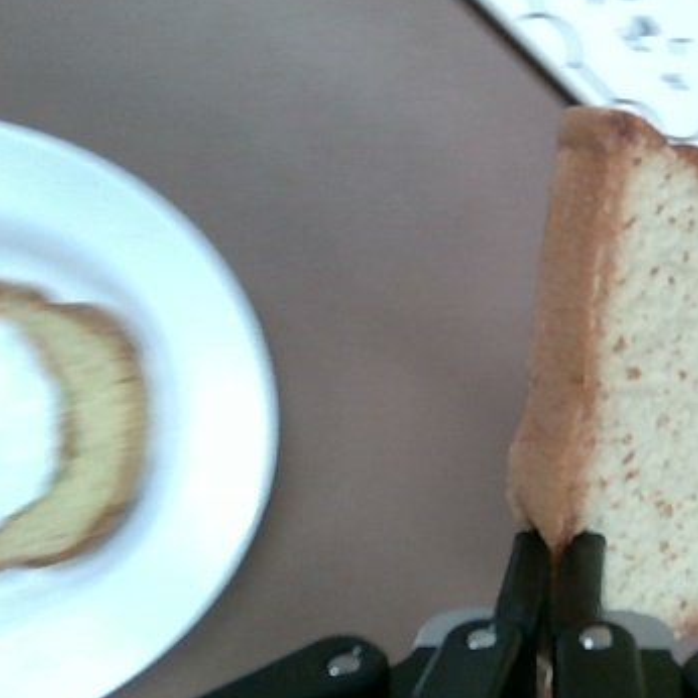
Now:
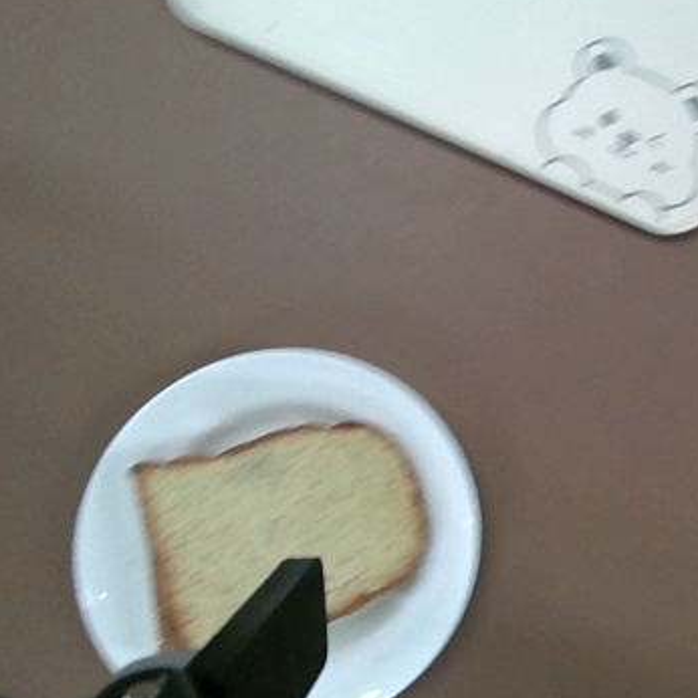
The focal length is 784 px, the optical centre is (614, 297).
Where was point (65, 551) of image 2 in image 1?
out of view
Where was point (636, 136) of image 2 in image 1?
[656, 28]
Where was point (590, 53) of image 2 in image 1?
out of view
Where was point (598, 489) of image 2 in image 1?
[454, 482]
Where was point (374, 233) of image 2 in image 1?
[245, 17]
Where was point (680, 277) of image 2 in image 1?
hidden
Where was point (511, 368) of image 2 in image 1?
[386, 279]
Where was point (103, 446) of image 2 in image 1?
out of view
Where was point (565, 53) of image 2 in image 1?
out of view
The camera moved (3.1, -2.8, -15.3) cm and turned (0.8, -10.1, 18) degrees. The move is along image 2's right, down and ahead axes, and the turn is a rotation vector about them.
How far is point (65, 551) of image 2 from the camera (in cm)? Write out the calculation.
Same point in image 1: out of view, so can't triangulate
Depth by eye ≈ 47.4 cm
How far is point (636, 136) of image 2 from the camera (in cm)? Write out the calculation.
Same point in image 1: (656, 28)
Lens distortion: small
With the camera's turn undone = (656, 28) rotated by (-0.8, 10.1, -18) degrees = (709, 14)
Parallax in y = 14 - 136 = -122 px
Pixels from centre = 14 - 297 = -283 px
Depth = (focal length × move down - pixels from centre × move ahead) / parallax = (784 × (-2.8) - (-283) × (-15.3)) / (-122) = (-2195.2 - 4329.9) / (-122) = -6525.1 / (-122) = 53.5 cm
